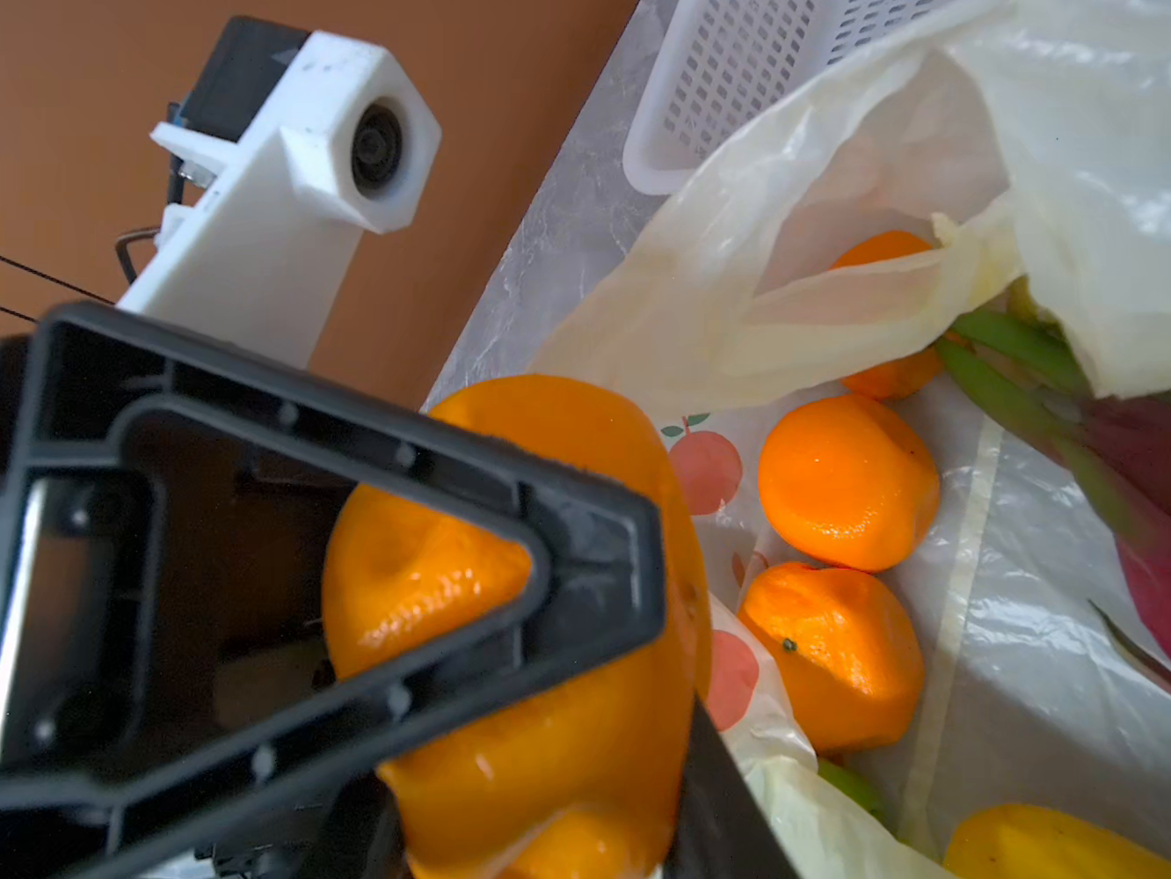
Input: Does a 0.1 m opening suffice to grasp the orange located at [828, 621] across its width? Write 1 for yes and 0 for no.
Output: 1
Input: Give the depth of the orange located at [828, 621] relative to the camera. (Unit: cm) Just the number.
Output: 24.2
